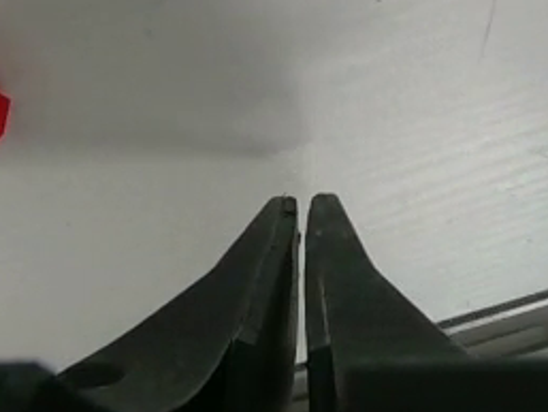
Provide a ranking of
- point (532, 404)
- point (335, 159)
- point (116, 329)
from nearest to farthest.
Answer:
point (532, 404) < point (116, 329) < point (335, 159)

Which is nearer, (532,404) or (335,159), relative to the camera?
(532,404)

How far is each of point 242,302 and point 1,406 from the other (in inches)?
2.61

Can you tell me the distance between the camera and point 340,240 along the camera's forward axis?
0.124m

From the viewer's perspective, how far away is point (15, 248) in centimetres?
17.1

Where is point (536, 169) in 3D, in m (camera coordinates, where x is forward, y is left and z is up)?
(0.173, -0.055, 0.008)

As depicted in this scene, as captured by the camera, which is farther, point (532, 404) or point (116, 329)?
point (116, 329)

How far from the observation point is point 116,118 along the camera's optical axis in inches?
5.96

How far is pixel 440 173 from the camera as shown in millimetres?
171

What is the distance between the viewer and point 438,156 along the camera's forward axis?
0.167 metres

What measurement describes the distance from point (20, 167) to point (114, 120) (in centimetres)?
2.0

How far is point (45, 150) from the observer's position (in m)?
0.155

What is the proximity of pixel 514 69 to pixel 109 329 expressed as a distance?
0.315 feet

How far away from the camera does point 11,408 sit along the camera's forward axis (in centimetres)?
4.3

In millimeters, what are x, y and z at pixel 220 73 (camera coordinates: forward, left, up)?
(147, 9, 23)

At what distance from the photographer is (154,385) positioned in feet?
0.254

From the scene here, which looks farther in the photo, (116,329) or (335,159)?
(335,159)

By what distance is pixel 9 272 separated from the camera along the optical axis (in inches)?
6.90

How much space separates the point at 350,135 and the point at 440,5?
0.031 meters

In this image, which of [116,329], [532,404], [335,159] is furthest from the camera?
[335,159]

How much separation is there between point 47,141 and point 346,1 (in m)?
0.059

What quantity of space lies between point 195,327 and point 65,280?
90 millimetres

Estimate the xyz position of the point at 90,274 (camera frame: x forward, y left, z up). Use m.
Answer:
(0.179, 0.037, -0.013)
